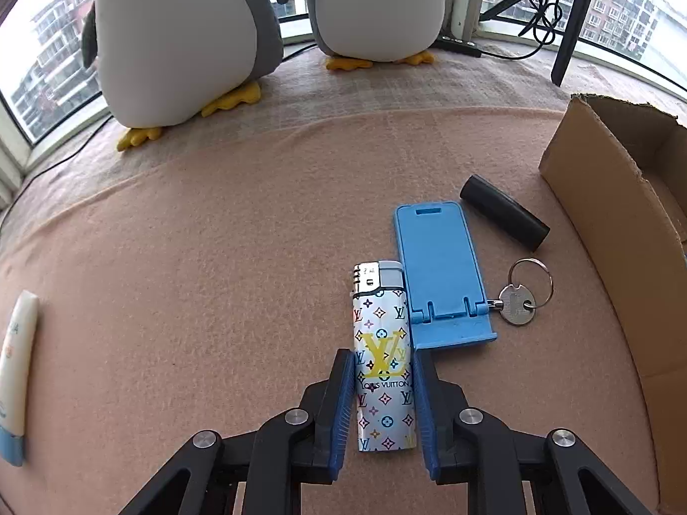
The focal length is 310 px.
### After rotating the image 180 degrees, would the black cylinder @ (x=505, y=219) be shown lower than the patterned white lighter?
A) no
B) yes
B) yes

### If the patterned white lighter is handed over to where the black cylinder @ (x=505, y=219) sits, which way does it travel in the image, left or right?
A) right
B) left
A) right

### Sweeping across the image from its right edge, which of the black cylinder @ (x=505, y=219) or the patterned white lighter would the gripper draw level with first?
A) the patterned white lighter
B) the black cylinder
B) the black cylinder

